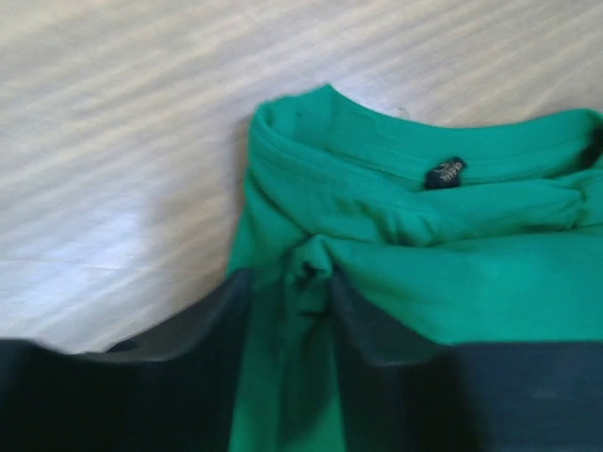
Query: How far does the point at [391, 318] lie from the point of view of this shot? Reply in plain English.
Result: I'd estimate 4 inches.
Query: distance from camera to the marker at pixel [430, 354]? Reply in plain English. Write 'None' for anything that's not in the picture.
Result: None
